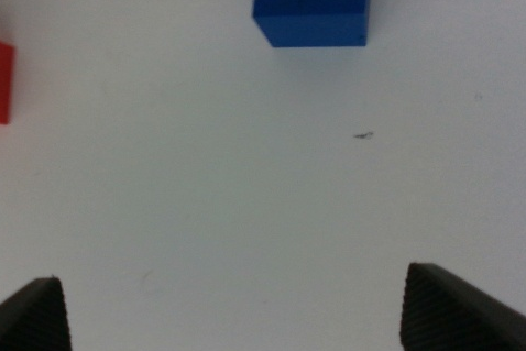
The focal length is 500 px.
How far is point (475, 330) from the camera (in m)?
0.09
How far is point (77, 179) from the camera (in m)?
0.31
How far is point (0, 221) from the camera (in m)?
0.33
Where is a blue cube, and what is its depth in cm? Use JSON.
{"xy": [311, 19], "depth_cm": 22.9}
